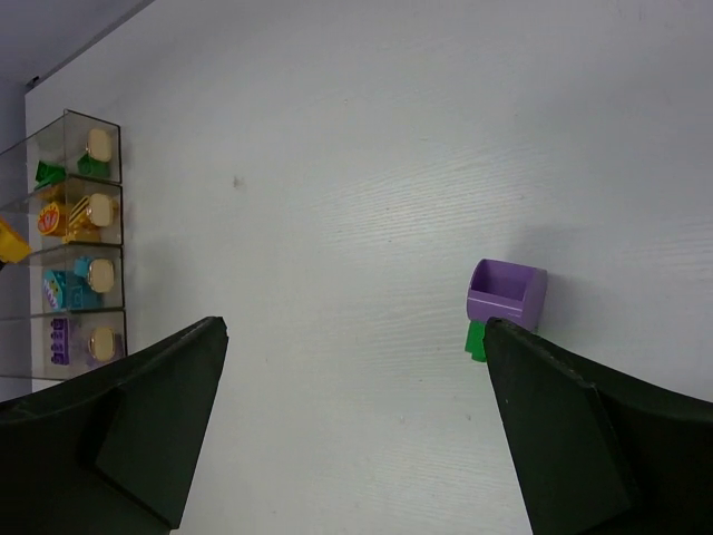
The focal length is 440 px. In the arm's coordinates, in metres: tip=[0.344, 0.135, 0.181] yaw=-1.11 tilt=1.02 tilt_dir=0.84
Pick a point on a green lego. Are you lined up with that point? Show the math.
Green lego: at (474, 344)
Spot straight below the gripper: (467, 311)
Offset right in the picture ≈ -0.001 m
Offset up in the picture ≈ -0.020 m
Picture right, in the arm's axes = (cos(yaw), sin(yaw)) = (cos(-1.11), sin(-1.11)) = (0.445, -0.896)
Picture up, in the arm's axes = (-sin(yaw), cos(yaw)) = (0.896, 0.445)
Move = offset right · picture right + offset up · picture up = -0.001 · (0.445, -0.896) + (-0.020) · (0.896, 0.445) = (-0.018, -0.008) m
Goal = tip + move = (0.344, 0.135) + (-0.018, -0.008) = (0.326, 0.127) m
Distance to move = √((-0.018)² + (-0.008)²) = 0.01970 m
Lined up (within 0.02 m)? 0.01970 < 0.02, so yes
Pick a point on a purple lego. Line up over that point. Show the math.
Purple lego: at (506, 290)
Spot straight below the gripper: (467, 311)
Offset right in the picture ≈ 0.020 m
Offset up in the picture ≈ 0.013 m
Picture right, in the arm's axes = (cos(yaw), sin(yaw)) = (cos(-1.11), sin(-1.11)) = (0.445, -0.896)
Picture up, in the arm's axes = (-sin(yaw), cos(yaw)) = (0.896, 0.445)
Move = offset right · picture right + offset up · picture up = 0.020 · (0.445, -0.896) + 0.013 · (0.896, 0.445) = (0.021, -0.012) m
Goal = tip + move = (0.344, 0.135) + (0.021, -0.012) = (0.365, 0.123) m
Distance to move = √(0.021² + (-0.012)²) = 0.024 m
Lined up to begin with (within 0.02 m)? 0.024 ≥ 0.02, so no
